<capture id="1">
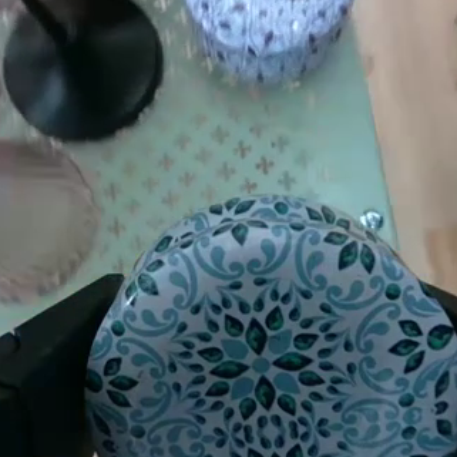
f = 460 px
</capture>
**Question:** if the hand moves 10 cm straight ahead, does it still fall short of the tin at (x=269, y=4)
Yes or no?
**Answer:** No.

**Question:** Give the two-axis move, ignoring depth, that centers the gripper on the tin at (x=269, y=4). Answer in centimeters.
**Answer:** 0.7 cm to the right, then 6.9 cm up.

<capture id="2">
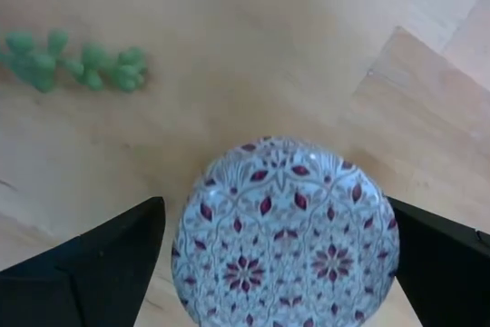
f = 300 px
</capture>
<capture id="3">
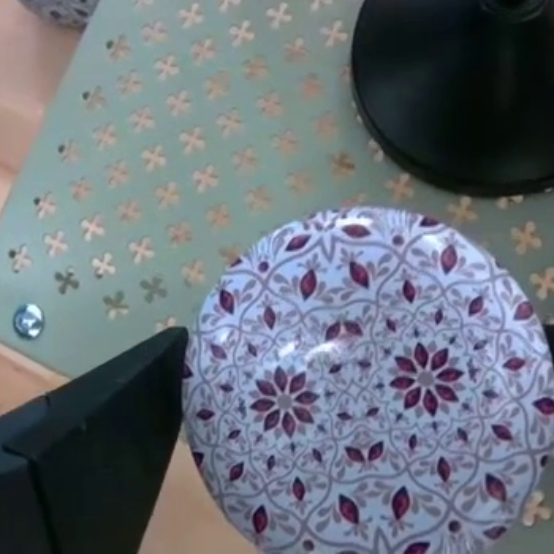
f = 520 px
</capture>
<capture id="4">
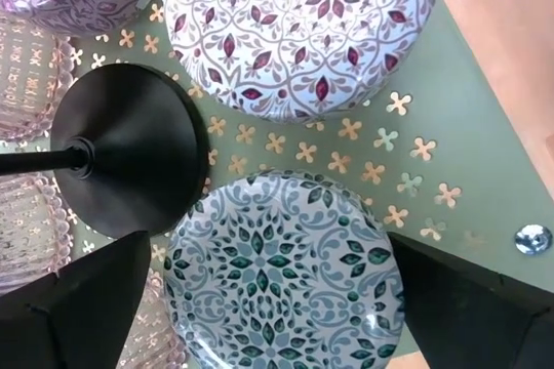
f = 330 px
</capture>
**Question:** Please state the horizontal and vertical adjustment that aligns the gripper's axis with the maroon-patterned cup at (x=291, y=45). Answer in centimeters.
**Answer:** 0.2 cm to the right, then 6.0 cm up.

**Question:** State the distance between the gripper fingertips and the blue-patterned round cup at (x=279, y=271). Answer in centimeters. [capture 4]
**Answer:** 2.8 cm.

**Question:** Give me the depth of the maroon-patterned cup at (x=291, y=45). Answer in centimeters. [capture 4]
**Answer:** 7.1 cm.

